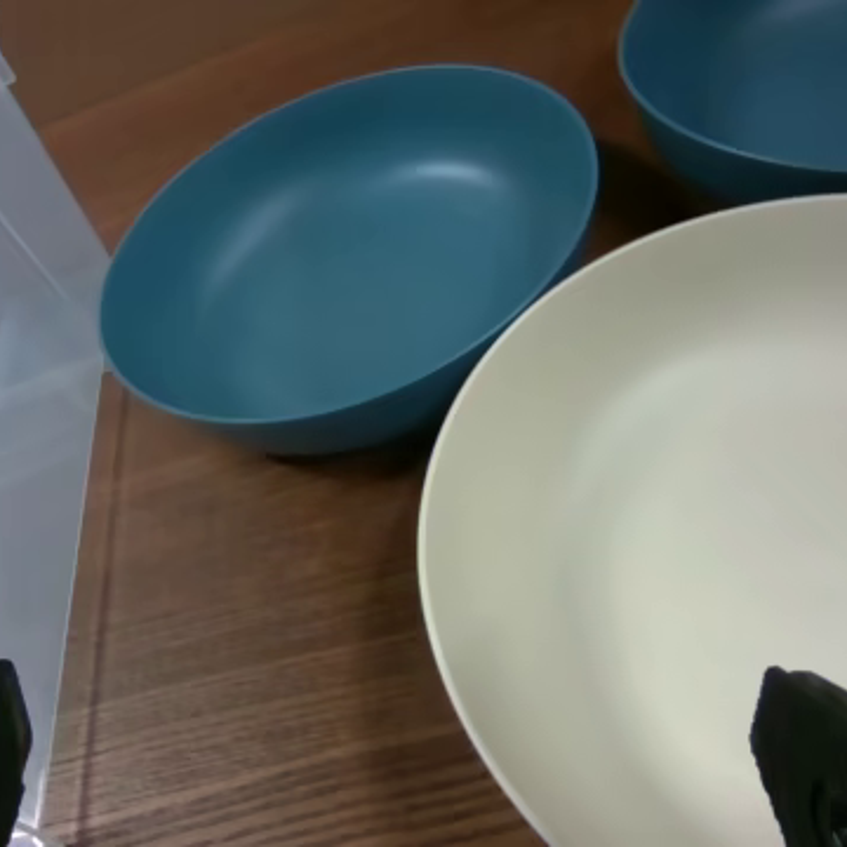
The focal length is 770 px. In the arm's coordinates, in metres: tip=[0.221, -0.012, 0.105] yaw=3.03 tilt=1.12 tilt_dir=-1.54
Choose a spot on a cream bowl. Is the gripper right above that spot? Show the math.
Cream bowl: at (841, 518)
Where the gripper would land: (509, 816)
Gap right in the picture ≈ 0.092 m
Gap up in the picture ≈ 0.080 m
Picture right, in the arm's axes = (cos(yaw), sin(yaw)) = (cos(3.03), sin(3.03)) = (-0.994, 0.111)
Picture up, in the arm's axes = (-sin(yaw), cos(yaw)) = (-0.111, -0.994)
Move = gap right * picture right + gap up * picture up = 0.092 * (-0.994, 0.111) + 0.080 * (-0.111, -0.994) = (-0.100, -0.069) m
New position = tip + move = (0.221, -0.012) + (-0.100, -0.069) = (0.121, -0.081) m
Length of the move = sqrt((-0.100)^2 + (-0.069)^2) = 0.121 m
Lined up (within 0.02 m)? 0.121 >= 0.02, so no
